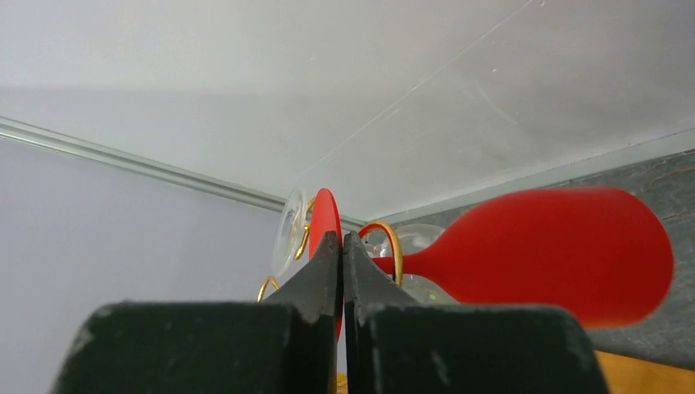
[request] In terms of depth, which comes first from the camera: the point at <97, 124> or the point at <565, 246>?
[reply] Should be the point at <565, 246>.
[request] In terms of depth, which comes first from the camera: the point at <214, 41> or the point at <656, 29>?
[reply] Should be the point at <656, 29>.
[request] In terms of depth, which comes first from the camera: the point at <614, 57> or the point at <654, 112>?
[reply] Should be the point at <614, 57>.
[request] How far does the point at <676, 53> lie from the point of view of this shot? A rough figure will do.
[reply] It's 279mm away.
